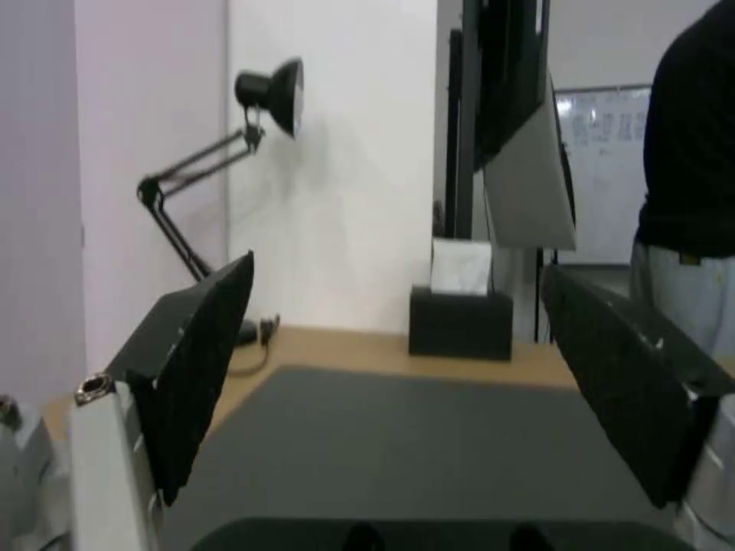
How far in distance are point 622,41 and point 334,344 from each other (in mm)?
2870

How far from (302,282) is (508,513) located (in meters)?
0.691

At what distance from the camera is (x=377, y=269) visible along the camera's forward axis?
910mm

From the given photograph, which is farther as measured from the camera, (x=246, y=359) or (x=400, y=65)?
(x=400, y=65)

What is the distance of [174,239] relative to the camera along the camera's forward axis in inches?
30.70

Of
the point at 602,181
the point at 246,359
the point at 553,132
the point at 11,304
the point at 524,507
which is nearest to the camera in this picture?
the point at 524,507

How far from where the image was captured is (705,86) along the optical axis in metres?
1.104

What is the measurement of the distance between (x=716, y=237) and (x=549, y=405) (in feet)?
3.233

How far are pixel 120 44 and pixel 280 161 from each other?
1.582ft

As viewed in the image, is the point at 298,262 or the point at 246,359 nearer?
the point at 246,359

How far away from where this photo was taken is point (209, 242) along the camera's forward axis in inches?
37.19

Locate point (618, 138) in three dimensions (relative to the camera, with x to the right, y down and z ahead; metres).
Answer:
(1.714, -0.704, 2.508)

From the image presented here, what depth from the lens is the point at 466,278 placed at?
0.786 meters

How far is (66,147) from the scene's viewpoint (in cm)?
94.1

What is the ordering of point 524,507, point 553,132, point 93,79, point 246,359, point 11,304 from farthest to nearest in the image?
point 553,132 > point 93,79 > point 11,304 > point 246,359 > point 524,507

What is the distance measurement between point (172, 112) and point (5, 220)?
0.397 m

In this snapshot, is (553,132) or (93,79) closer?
(93,79)

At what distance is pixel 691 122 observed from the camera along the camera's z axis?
113.4 centimetres

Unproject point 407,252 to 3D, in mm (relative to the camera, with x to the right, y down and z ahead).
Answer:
(98, -44, 895)

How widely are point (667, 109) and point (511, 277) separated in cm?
186.5

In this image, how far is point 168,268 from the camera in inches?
38.26

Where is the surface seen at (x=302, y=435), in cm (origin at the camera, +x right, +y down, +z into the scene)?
(-7.7, 14.3, 44.5)

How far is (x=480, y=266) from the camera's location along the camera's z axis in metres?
0.785
